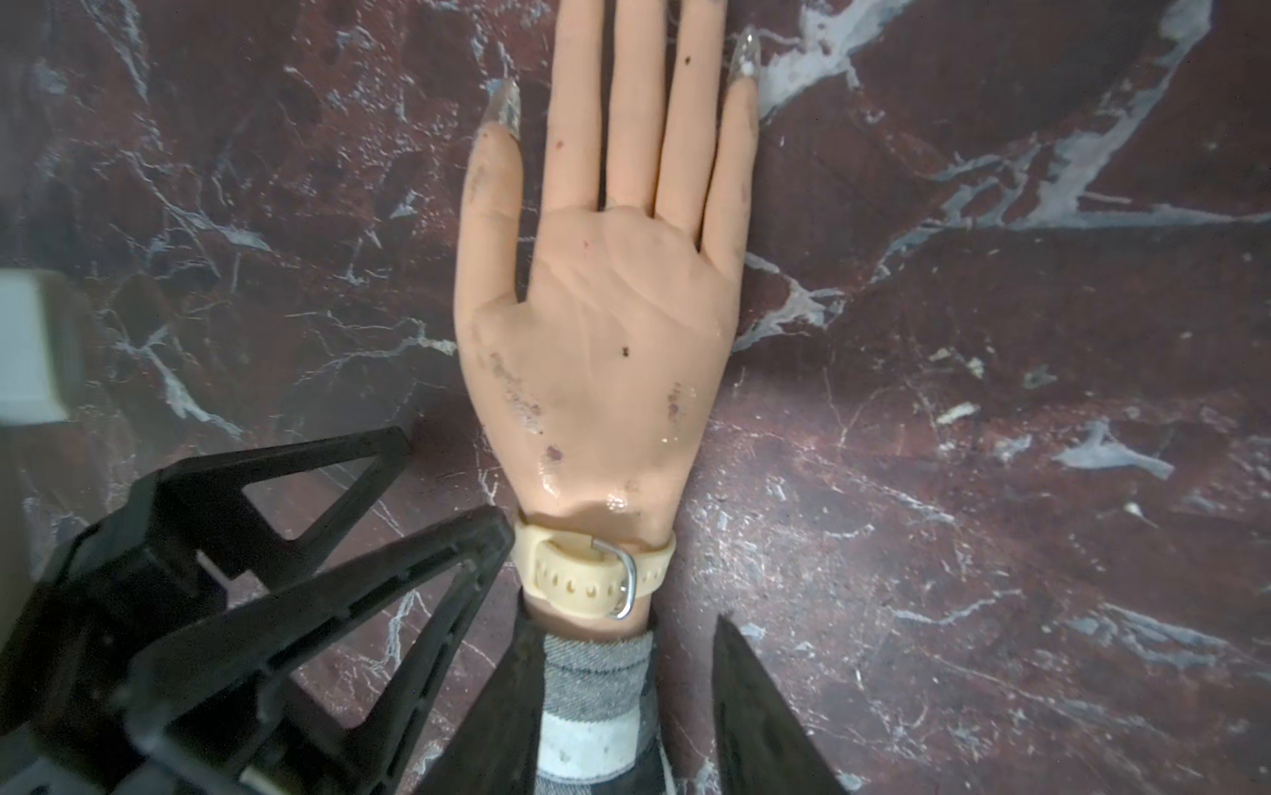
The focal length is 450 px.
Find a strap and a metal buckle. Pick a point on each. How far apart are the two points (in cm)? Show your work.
Strap: at (571, 570), depth ≈ 13.5 cm
Metal buckle: at (619, 553), depth ≈ 13.7 cm
Gap across the image ≈ 1.5 cm
Depth gap = 13.7 - 13.5 = 0.2 cm
Total distance = sqrt(gap across the image^2 + depth gap^2) = sqrt(1.5^2 + 0.2^2) = 1.5 cm
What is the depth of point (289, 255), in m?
0.218
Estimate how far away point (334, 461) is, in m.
0.190
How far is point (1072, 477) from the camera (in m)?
0.132
